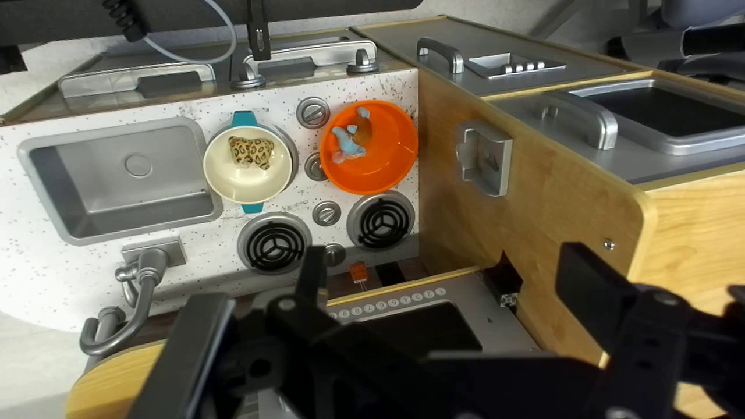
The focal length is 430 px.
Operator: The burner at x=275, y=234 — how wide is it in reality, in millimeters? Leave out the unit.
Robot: 128
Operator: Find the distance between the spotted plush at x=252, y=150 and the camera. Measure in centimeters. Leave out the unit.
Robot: 67.2
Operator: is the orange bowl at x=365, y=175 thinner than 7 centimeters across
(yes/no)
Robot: No.
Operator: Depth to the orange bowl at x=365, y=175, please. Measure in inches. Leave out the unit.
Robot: 29.0
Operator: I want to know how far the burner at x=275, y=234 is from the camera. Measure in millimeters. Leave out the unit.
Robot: 770
